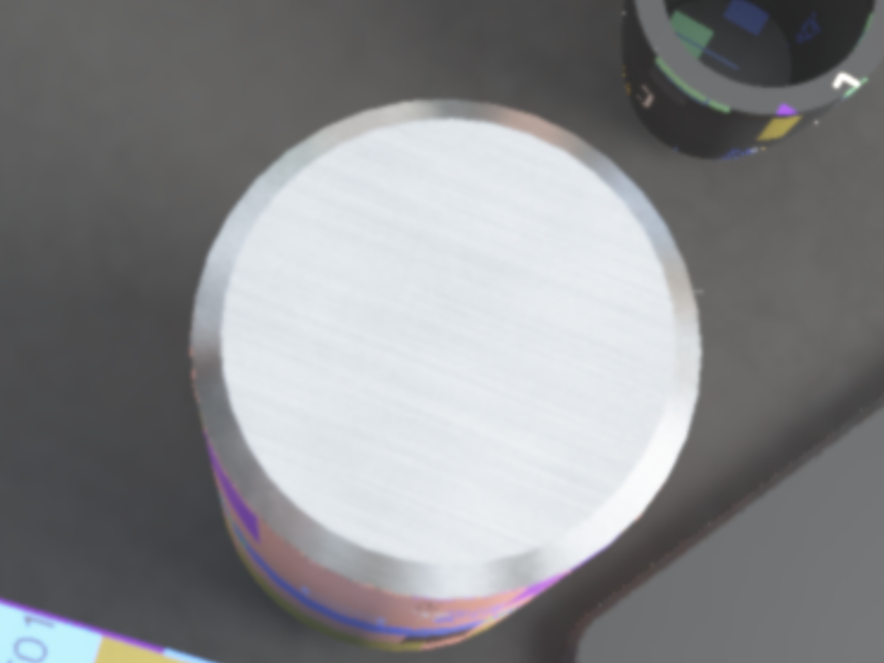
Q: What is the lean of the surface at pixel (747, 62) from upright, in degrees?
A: 90
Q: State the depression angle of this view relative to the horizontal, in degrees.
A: 77
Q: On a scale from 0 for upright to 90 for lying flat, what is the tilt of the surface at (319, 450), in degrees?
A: 90
